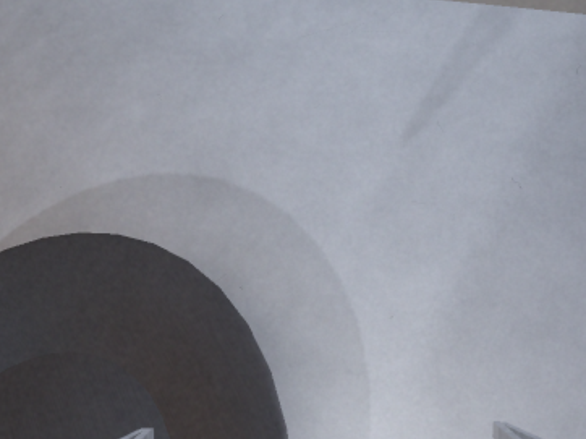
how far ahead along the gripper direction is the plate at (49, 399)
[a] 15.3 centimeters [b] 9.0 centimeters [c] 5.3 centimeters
[b] 9.0 centimeters
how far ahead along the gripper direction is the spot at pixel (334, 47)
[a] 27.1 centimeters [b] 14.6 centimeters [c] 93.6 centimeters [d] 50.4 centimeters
[b] 14.6 centimeters
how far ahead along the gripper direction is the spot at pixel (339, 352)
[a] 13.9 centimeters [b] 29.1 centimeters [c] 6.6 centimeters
[c] 6.6 centimeters
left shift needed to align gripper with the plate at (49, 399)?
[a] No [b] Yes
[b] Yes
